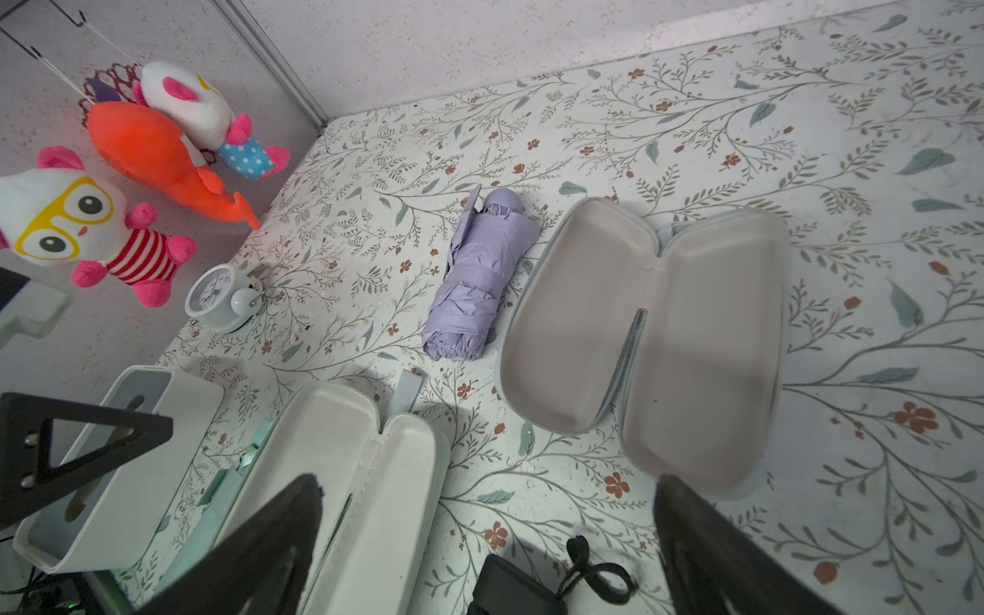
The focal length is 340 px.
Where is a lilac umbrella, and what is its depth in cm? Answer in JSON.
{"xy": [493, 238], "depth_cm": 31.8}
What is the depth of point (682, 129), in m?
0.353
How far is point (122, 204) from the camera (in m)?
0.481
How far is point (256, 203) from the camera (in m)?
0.651
